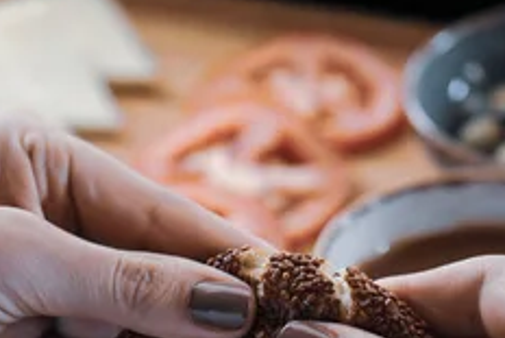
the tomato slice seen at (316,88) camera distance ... 37.3 inches
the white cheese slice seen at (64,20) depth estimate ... 38.5 inches
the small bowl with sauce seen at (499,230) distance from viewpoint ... 32.3 inches
